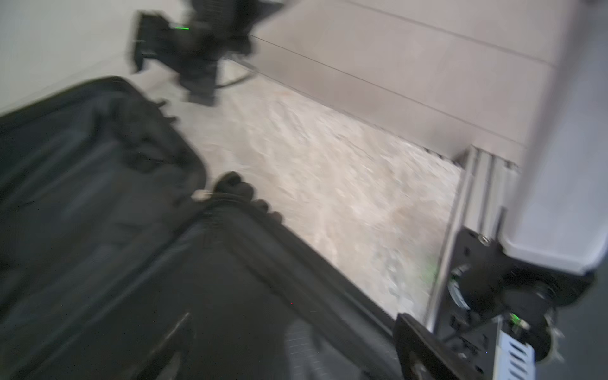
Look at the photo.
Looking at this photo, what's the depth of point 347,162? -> 42.5 cm.
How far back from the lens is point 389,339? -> 8.2 cm.
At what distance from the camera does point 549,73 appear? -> 32.2 cm.
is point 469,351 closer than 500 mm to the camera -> Yes.
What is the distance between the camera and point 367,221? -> 36.1 cm.
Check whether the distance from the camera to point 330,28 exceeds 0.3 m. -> Yes.
